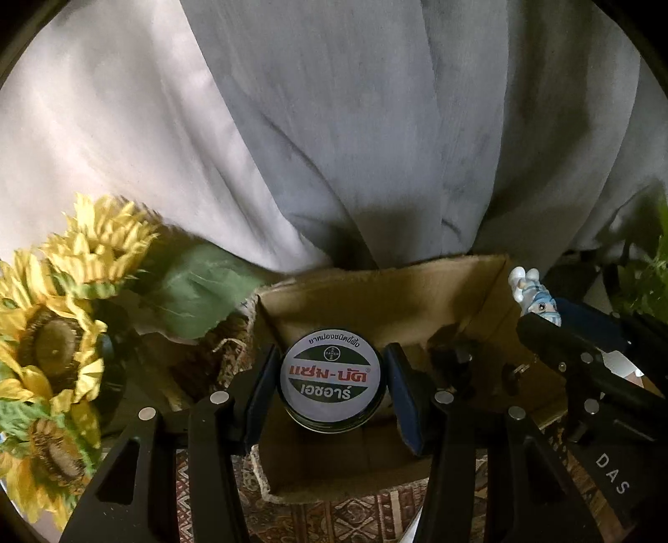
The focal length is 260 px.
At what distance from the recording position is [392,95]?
0.097 meters

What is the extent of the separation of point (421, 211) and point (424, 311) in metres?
0.109

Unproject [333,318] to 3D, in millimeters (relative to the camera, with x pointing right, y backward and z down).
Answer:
(2, -222, 31)

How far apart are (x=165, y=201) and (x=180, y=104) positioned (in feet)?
0.260

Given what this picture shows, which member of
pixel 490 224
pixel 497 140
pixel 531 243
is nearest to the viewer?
pixel 497 140

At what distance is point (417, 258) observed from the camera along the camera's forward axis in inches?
8.44

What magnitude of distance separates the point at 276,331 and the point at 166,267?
10.9 cm

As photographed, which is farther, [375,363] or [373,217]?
[373,217]

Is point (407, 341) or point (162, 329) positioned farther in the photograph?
point (407, 341)

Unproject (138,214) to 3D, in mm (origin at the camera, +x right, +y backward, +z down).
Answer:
(-145, -149, -51)

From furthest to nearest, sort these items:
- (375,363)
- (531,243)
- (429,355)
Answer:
(429,355), (531,243), (375,363)

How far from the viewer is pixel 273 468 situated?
119 mm

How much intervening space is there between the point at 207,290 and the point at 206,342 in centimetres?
16.3

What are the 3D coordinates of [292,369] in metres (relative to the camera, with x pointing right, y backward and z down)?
(-0.017, -0.105, 0.037)

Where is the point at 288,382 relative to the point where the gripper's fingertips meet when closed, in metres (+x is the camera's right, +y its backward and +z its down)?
(-0.018, 0.029, 0.007)

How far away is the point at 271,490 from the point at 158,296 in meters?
0.153

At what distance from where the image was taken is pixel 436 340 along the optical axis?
293 mm

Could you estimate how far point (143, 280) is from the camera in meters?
0.161

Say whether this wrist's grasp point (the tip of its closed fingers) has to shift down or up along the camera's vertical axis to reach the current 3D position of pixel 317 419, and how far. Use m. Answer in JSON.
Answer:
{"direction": "down", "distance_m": 0.018}

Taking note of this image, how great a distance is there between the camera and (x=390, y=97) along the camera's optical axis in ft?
0.322

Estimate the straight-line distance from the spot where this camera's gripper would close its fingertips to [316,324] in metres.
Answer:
0.095

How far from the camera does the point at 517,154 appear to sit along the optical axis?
0.480 ft

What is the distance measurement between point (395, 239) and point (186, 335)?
0.567 feet

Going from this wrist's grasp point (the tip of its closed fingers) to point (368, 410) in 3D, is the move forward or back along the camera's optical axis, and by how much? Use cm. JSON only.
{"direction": "back", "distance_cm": 3.8}

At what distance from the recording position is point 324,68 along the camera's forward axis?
0.092 meters

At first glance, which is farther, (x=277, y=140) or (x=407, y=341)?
(x=407, y=341)

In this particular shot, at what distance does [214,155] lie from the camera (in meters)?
0.177
